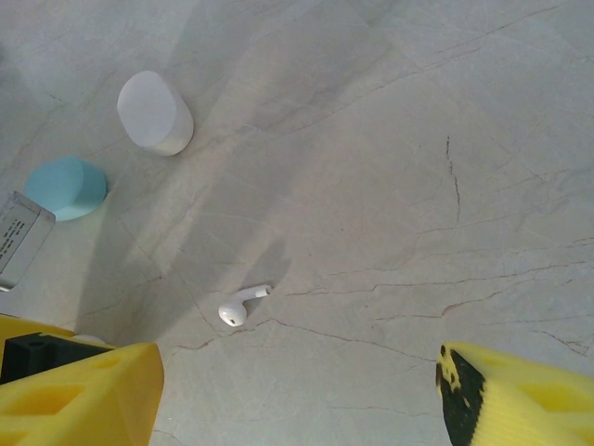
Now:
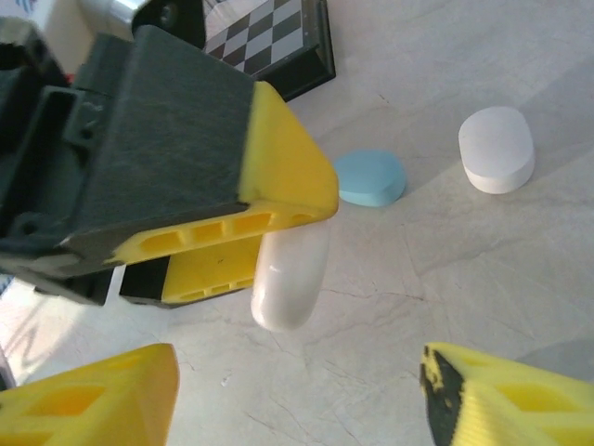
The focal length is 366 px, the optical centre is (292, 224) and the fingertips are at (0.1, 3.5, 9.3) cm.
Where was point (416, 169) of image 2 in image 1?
[110, 159]
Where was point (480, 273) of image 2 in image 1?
[192, 229]
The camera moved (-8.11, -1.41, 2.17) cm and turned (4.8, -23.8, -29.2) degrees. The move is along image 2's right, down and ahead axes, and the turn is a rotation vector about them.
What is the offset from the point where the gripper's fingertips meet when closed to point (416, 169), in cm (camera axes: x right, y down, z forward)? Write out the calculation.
Same point in image 1: (110, 159)
Lens distortion: small
Without the rotation = (110, 159) rotated by (-4.8, 23.8, 29.2) degrees = (311, 157)
Shift in x = 311 - 416 = -105 px
Pixels from centre = 311 - 292 = 19 px
Depth = (focal length · move right - pixels from centre · move ahead) / shift = (366 · (-8.11) - 19 · 2.17) / (-105) = (-2968.26 - 41.23) / (-105) = -3009.49 / (-105) = 28.7 cm
Right of the camera = (x - centre x) · depth / focal length = (416 - 292) · 28.7 / 366 = 9.7 cm
Down from the camera = (y - centre y) · depth / focal length = (169 - 224) · 28.7 / 366 = -4.3 cm
From the fingertips = (right, down, depth) - fingertips = (9.7, -4.3, 28.7) - (0.1, 3.5, 9.3) = (9.6, -7.8, 19.4) cm
Between the fingers? no
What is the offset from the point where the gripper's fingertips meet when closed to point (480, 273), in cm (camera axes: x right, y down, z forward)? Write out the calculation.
Same point in image 1: (192, 229)
Lens distortion: small
Without the rotation = (192, 229) rotated by (-4.8, 23.8, 29.2) degrees = (343, 248)
Shift in x = 343 - 480 = -137 px
Pixels from centre = 343 - 292 = 51 px
Depth = (focal length · move right - pixels from centre · move ahead) / shift = (366 · (-8.11) - 51 · 2.17) / (-137) = (-2968.26 - 110.67) / (-137) = -3078.93 / (-137) = 22.5 cm
Right of the camera = (x - centre x) · depth / focal length = (480 - 292) · 22.5 / 366 = 11.6 cm
Down from the camera = (y - centre y) · depth / focal length = (273 - 224) · 22.5 / 366 = 3.0 cm
From the fingertips = (right, down, depth) - fingertips = (11.6, 3.0, 22.5) - (0.1, 3.5, 9.3) = (11.5, -0.5, 13.2) cm
Between the fingers? no
